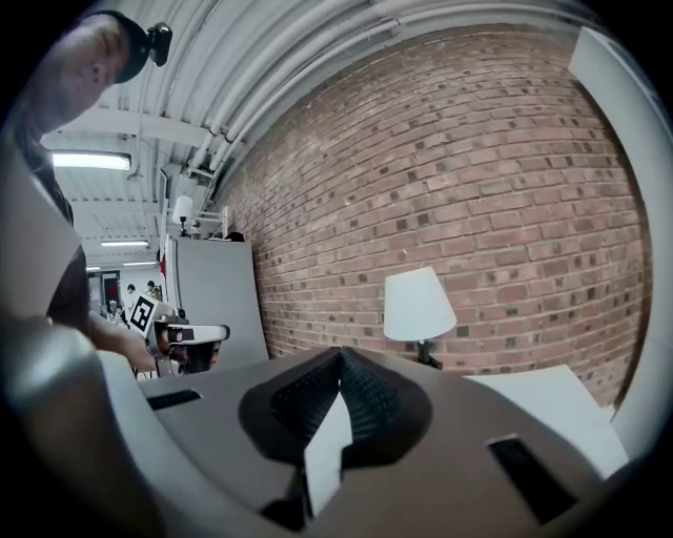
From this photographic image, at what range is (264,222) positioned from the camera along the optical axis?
1.05 m

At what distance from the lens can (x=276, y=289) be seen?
3.307 ft

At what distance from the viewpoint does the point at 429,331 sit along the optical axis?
33.6 centimetres

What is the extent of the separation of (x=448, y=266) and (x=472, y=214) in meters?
0.19

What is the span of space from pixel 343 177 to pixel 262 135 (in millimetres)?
1165

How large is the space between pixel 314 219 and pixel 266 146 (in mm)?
939

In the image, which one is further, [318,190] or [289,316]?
[289,316]

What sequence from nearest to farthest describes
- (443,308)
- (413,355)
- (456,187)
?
(443,308) → (456,187) → (413,355)

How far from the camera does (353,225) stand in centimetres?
66.5

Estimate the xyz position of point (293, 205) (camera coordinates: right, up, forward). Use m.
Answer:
(-0.265, 0.379, 0.870)

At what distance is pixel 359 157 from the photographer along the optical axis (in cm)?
62.4

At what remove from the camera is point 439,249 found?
48.7 cm

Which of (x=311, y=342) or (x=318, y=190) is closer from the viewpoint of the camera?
(x=318, y=190)

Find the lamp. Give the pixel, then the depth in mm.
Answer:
[420, 304], 367 mm

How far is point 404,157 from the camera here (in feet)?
1.70

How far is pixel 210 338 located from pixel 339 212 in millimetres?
656

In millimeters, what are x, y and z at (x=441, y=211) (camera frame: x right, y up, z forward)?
(348, 201, 473)

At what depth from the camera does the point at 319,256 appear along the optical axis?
78.3 cm
